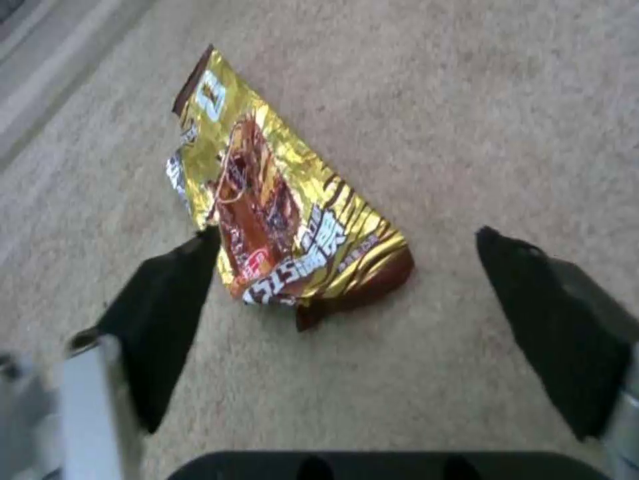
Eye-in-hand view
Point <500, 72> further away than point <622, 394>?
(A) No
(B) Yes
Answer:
(B)
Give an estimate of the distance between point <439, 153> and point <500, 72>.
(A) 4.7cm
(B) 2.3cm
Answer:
(A)
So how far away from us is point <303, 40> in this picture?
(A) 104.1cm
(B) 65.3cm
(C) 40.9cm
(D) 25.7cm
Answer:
(D)
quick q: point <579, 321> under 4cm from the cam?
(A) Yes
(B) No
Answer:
(B)
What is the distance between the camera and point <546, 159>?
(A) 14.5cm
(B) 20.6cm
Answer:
(A)
